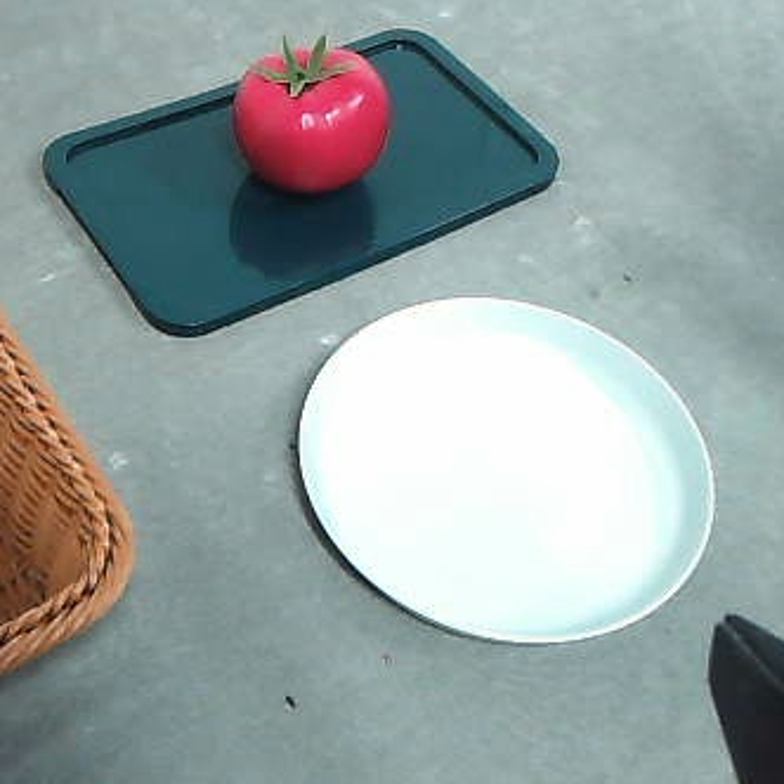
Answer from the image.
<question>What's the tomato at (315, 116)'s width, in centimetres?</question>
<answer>~8.4 cm</answer>
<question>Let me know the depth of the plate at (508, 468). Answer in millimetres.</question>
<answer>~494 mm</answer>
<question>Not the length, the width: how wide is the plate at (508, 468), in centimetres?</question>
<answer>~18.8 cm</answer>
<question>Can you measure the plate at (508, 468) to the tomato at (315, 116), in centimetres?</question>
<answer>~20.6 cm</answer>
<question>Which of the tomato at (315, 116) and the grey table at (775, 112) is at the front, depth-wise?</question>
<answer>the tomato</answer>
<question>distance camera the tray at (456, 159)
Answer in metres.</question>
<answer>~0.627 m</answer>
